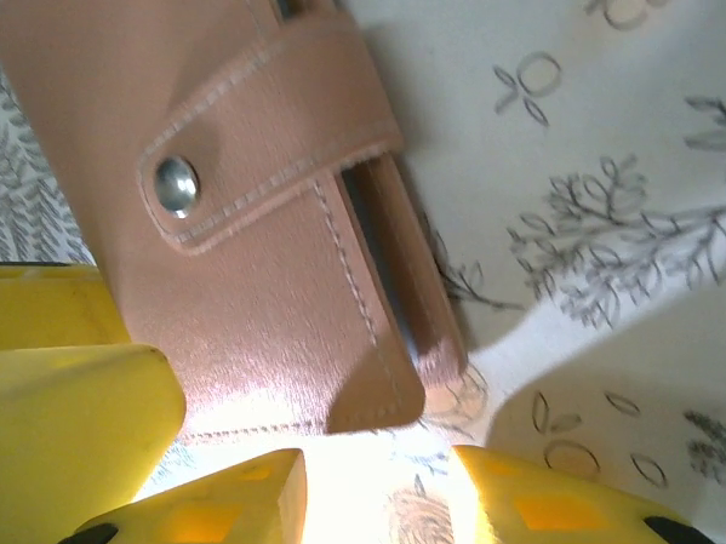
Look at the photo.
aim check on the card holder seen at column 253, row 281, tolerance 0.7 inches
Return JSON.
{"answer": false}
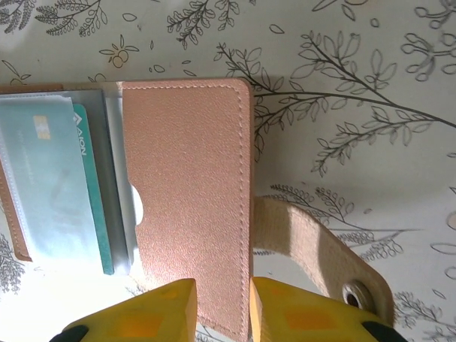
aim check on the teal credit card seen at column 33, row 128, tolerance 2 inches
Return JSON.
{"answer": false}
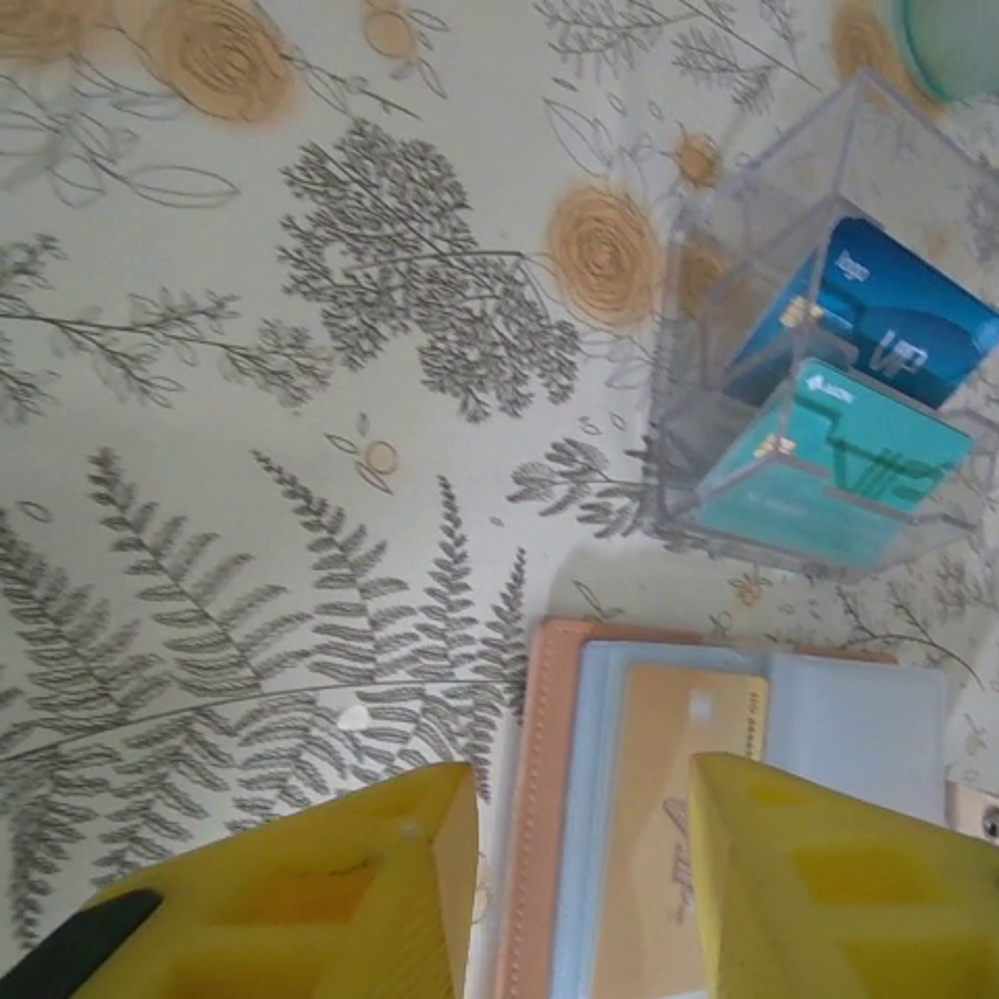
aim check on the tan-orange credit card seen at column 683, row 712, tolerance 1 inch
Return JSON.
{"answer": false}
